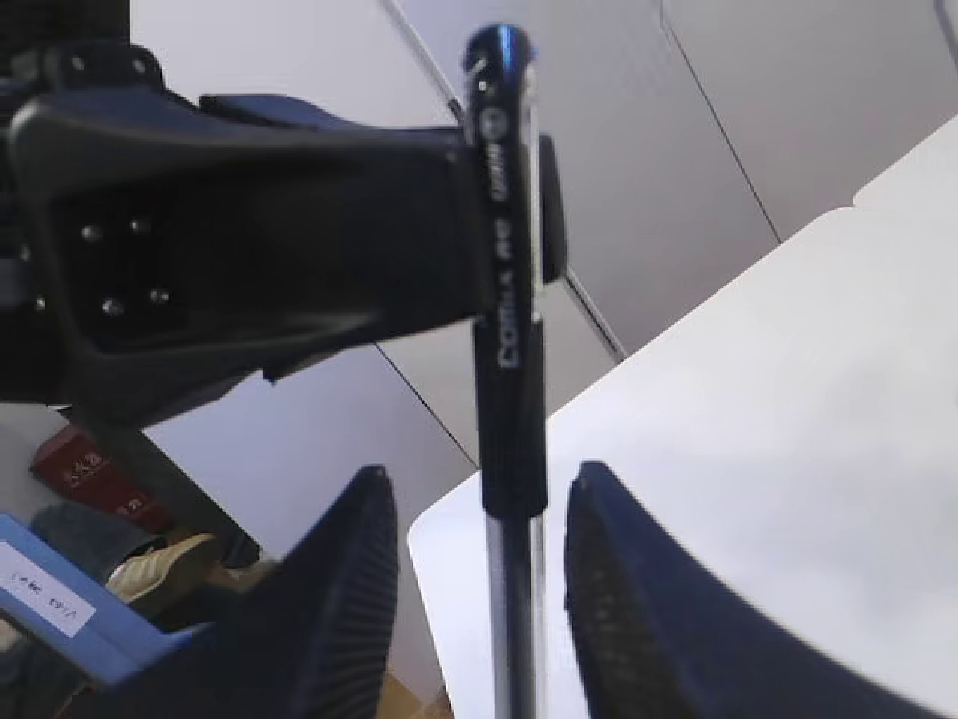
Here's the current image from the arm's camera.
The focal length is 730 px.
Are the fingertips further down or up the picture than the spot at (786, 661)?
up
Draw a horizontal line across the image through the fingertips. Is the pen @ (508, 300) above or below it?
above
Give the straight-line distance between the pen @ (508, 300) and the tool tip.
42 millimeters
